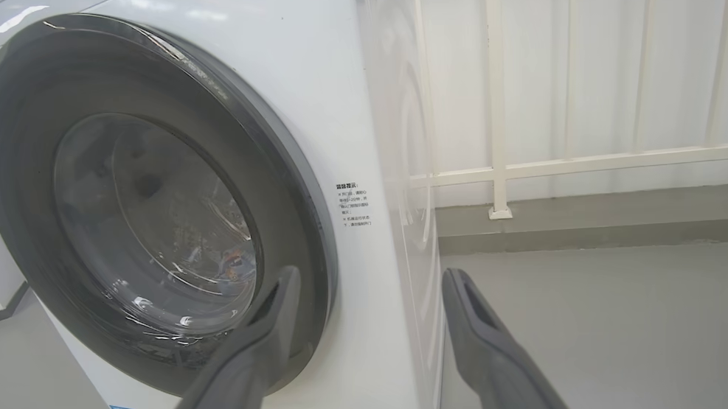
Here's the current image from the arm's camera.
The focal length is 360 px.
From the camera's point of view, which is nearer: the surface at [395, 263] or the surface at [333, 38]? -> surface at [333, 38]
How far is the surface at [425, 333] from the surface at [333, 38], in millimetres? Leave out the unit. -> 402
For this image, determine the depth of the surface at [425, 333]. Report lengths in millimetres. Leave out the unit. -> 509
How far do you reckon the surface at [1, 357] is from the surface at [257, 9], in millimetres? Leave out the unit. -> 1456
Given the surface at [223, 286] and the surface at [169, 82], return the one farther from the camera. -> surface at [223, 286]
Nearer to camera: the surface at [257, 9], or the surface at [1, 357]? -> surface at [257, 9]
